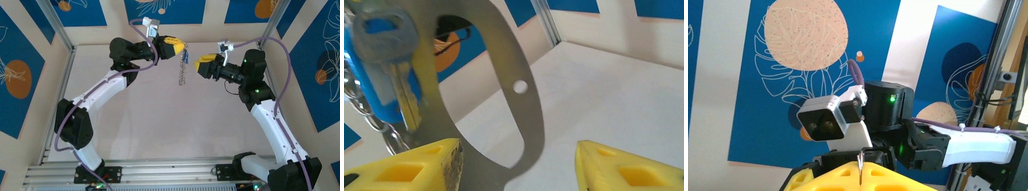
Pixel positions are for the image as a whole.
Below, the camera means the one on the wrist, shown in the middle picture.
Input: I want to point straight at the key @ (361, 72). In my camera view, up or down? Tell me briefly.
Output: To face the key @ (361, 72) head-on, the arm should shift in its camera frame up.
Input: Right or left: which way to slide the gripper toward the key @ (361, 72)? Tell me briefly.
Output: Relative to my fingers, the key @ (361, 72) is on my left.
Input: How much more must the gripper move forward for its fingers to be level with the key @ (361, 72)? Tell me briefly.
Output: The approach depth from the fingertips to the key @ (361, 72) is about 13 mm.
